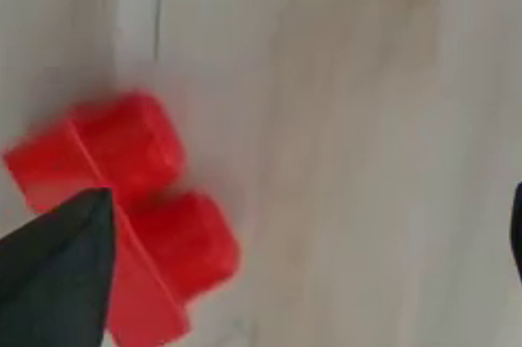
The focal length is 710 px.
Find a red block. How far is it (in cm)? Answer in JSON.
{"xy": [111, 149], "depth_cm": 17.3}
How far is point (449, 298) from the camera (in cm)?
21.6
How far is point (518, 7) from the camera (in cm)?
19.8
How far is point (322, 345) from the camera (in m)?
0.22
